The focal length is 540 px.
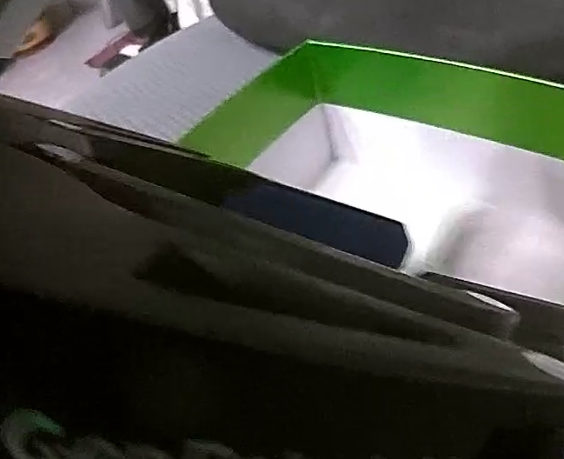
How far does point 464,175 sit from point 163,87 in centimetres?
26.6

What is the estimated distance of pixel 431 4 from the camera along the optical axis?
10.22 inches

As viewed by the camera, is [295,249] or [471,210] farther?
[471,210]

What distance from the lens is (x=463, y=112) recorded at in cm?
21.1

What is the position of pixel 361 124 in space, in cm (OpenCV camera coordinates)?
(3.7, -5.0, 25.3)

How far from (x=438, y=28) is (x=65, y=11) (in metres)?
2.263

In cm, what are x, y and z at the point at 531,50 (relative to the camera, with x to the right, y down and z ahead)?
(11.0, -8.5, 21.8)

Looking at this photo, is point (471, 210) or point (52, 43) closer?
point (471, 210)

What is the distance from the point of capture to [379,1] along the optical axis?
0.947 feet

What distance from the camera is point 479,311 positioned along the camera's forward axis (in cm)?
6.6

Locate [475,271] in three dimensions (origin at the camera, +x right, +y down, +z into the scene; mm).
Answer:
(78, 17, 207)

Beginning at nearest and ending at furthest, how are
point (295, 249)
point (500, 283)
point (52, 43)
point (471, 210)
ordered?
point (295, 249) → point (500, 283) → point (471, 210) → point (52, 43)

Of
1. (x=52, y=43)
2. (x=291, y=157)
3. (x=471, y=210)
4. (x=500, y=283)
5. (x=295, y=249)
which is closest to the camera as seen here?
(x=295, y=249)

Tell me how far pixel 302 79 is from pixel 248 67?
0.162 meters

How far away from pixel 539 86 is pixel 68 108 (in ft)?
1.255

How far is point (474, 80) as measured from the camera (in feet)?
0.647

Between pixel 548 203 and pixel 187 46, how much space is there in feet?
1.163

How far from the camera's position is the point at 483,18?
0.235m

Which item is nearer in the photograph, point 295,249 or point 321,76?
point 295,249

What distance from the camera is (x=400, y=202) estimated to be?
24.5 cm

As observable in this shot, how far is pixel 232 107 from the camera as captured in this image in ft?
0.717

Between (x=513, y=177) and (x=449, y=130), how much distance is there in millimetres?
34

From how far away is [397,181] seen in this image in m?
0.256
